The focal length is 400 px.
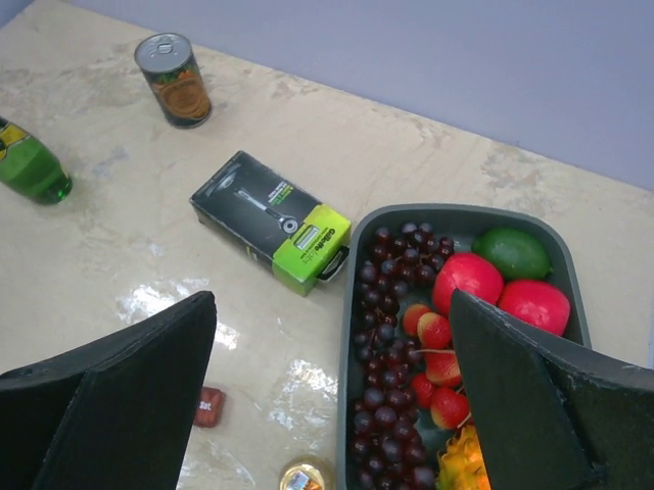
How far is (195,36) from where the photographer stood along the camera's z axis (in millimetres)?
674

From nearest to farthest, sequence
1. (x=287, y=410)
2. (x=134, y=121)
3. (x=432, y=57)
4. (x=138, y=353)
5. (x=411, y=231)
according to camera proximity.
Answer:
(x=138, y=353) < (x=287, y=410) < (x=411, y=231) < (x=432, y=57) < (x=134, y=121)

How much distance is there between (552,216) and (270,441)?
46.3cm

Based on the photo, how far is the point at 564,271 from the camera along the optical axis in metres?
0.451

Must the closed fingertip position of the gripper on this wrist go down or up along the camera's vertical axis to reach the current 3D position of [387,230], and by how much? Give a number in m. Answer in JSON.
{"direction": "up", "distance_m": 0.043}

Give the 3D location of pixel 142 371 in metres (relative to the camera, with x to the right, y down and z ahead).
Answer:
(-0.044, 0.028, 0.092)

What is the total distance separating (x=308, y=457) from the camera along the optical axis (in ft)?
1.394

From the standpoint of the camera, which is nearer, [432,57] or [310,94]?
[432,57]

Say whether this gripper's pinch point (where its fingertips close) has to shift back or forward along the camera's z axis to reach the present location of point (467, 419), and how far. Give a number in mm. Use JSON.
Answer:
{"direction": "forward", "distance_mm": 239}

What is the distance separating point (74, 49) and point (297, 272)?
588 mm

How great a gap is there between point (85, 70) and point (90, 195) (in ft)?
0.823

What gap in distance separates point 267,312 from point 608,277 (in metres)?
0.439

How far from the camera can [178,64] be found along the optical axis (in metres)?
0.516

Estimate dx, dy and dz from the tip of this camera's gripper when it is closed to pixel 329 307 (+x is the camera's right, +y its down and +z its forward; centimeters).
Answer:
(-0.5, 5.1, 34.5)

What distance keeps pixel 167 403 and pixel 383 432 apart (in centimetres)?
32.1

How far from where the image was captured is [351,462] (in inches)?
15.10

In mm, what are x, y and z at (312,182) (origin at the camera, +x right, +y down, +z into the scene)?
(-32, -98, 569)

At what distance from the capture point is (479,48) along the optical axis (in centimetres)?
49.5

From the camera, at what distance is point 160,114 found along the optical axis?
61.9cm

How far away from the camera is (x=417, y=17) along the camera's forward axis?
1.622 ft

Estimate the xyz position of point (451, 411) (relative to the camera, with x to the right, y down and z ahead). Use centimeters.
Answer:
(11.2, 15.6, 38.7)

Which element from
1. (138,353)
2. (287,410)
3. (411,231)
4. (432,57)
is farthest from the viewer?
(432,57)

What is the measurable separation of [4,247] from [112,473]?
59.2cm

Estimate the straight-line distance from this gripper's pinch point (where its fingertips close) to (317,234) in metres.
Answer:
0.331

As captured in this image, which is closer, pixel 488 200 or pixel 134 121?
pixel 488 200

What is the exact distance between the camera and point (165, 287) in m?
0.503

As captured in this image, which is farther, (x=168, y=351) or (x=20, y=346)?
(x=20, y=346)
